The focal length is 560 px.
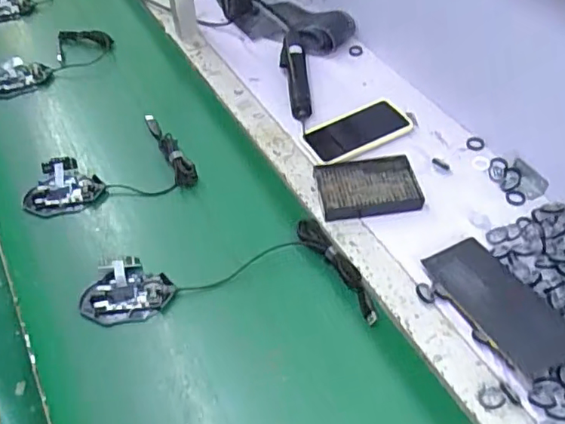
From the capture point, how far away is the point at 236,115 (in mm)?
910

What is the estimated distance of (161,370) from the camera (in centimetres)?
62.8

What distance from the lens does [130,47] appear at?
3.348 feet

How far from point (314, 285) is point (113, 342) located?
25.2 centimetres

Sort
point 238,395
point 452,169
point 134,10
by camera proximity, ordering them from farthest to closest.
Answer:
point 134,10
point 452,169
point 238,395

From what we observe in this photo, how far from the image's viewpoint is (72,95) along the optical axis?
0.960 m

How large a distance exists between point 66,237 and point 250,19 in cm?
59.7

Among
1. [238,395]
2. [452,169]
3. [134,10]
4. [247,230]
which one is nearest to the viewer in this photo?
[238,395]

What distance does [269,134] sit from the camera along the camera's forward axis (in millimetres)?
870

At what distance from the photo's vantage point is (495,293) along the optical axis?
659mm

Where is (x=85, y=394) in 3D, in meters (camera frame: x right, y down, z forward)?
(-0.222, 0.207, 0.615)

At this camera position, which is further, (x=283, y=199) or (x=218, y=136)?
(x=218, y=136)

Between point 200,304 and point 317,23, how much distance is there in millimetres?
557

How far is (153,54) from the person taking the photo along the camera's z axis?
3.304 feet

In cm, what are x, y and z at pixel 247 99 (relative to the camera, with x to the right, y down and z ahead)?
(-5.8, -18.9, 92.7)

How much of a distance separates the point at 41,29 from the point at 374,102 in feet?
2.134

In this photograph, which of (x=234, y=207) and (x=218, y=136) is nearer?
(x=234, y=207)

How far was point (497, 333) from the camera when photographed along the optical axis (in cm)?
63.3

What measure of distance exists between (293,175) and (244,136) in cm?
11.8

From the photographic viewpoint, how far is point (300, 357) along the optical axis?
64.8 cm

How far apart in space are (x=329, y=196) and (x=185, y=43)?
1.448 ft

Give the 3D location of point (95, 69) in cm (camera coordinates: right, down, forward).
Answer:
(-33.6, -25.7, 98.0)

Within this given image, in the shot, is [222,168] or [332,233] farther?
[222,168]
